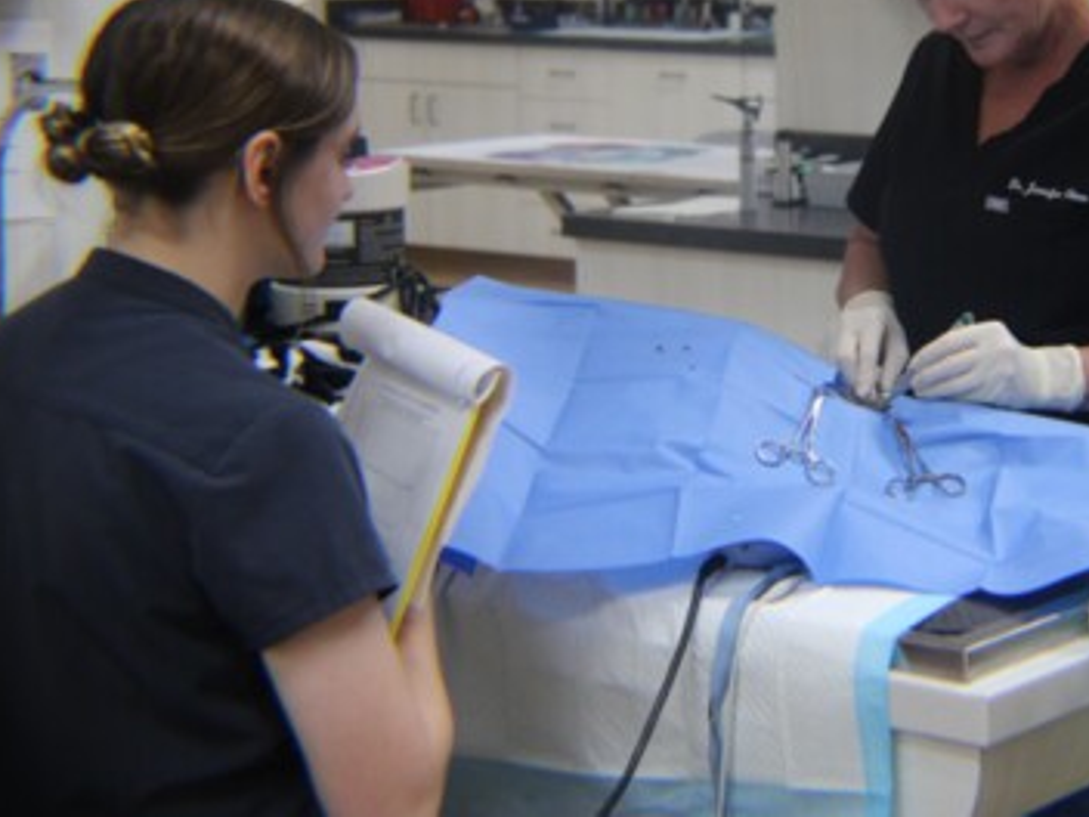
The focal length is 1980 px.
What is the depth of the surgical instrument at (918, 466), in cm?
173.7
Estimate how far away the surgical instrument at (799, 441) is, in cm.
176.1
